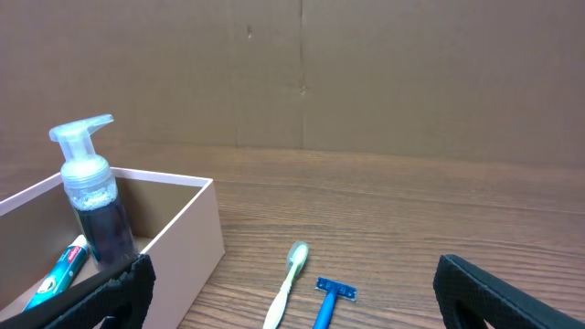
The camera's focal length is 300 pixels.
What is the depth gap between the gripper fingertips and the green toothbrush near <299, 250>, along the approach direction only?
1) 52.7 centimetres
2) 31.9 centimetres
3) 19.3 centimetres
3
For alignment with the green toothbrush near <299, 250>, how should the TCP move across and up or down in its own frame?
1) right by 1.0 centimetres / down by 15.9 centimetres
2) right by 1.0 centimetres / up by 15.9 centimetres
1
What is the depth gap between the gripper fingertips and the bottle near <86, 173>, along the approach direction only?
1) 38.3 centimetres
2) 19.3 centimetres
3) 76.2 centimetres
2
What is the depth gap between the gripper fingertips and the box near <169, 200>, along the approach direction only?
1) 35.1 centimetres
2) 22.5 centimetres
2
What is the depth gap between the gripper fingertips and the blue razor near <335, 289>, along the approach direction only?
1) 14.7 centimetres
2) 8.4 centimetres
1
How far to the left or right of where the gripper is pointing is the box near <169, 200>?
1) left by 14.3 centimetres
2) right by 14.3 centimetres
1
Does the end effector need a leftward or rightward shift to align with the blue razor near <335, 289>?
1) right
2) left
1
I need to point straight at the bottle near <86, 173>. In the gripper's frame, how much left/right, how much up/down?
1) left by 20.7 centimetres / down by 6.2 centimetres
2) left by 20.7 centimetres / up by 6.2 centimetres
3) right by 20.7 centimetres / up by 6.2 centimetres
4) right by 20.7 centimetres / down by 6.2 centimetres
1
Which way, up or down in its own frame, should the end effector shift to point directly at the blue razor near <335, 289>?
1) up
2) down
2
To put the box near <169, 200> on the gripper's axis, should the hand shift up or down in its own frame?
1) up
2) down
2
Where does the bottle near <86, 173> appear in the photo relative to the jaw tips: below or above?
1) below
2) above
2
